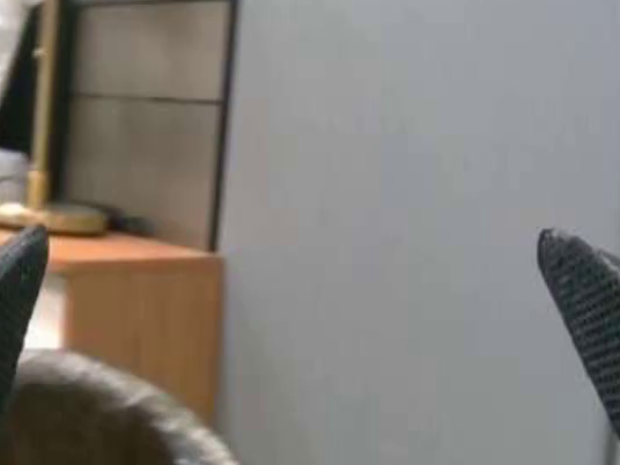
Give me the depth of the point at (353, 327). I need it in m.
0.764
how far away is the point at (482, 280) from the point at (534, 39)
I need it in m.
0.212
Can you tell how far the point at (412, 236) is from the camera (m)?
0.725
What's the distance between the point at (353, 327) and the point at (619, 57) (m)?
0.379
